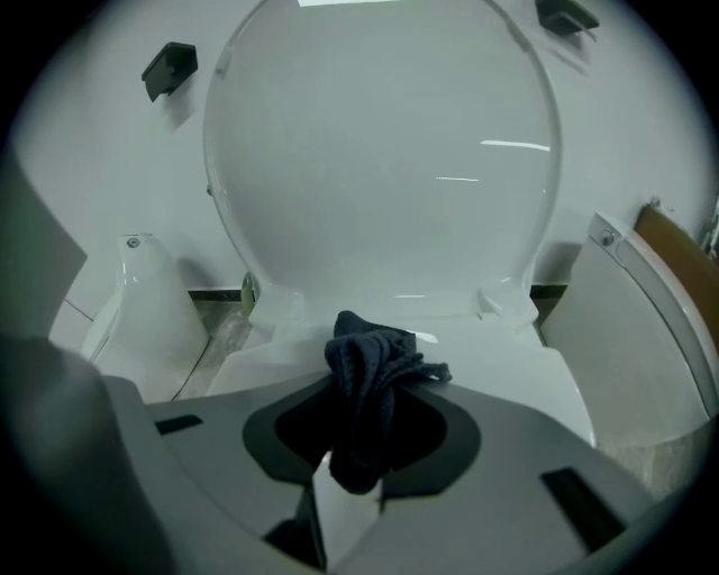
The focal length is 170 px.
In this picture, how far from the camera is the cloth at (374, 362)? 8.9cm
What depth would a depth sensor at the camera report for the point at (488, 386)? 11.4cm
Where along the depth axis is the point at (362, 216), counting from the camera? 14.4cm
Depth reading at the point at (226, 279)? 74.0cm
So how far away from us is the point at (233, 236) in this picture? 15.5cm
